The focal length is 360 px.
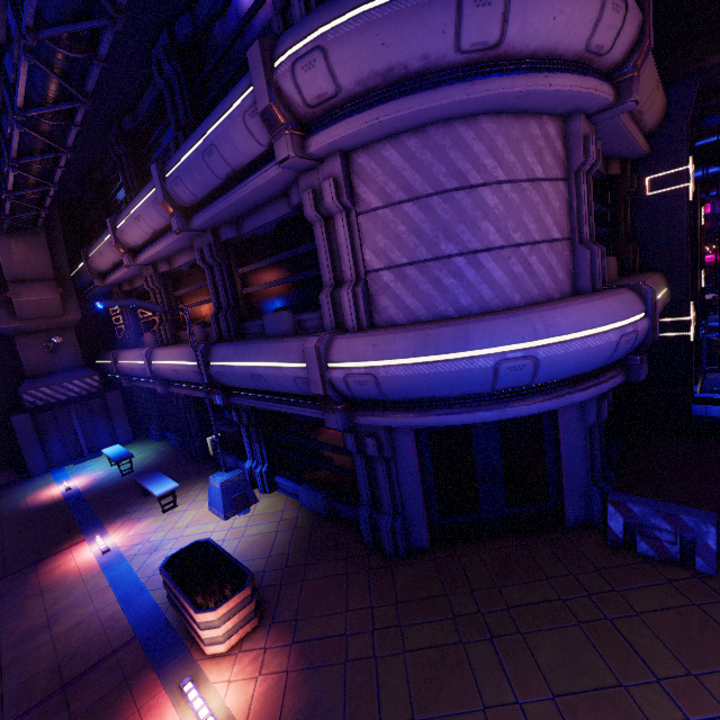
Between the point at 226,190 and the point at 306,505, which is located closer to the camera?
the point at 226,190

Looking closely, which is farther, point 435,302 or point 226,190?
point 226,190

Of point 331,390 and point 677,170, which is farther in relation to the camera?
point 677,170

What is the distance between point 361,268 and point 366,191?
126 centimetres

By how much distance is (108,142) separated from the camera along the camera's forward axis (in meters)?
13.9

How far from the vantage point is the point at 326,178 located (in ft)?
20.6

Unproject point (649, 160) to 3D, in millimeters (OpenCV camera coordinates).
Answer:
(7638, -5265, 9492)

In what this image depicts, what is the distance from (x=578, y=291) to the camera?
656cm

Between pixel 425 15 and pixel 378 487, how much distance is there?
296 inches

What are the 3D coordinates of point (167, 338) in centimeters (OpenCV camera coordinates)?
(-722, -82, 1348)

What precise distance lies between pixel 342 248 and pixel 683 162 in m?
9.36

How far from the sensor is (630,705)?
4.31 metres

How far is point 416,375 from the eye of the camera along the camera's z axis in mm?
5449

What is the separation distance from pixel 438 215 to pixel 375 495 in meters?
5.62

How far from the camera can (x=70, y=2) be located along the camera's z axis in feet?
17.1

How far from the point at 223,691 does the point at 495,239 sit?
8.01 m

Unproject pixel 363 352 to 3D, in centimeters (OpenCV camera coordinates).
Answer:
(6, -12, 579)

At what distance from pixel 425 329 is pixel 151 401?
16687 millimetres

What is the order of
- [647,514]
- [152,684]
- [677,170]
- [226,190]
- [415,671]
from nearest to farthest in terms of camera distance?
[415,671]
[152,684]
[647,514]
[226,190]
[677,170]

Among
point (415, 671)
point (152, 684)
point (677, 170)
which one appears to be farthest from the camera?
point (677, 170)

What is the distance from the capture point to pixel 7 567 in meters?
9.25

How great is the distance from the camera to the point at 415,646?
5.46 metres

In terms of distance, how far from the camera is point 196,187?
821 cm
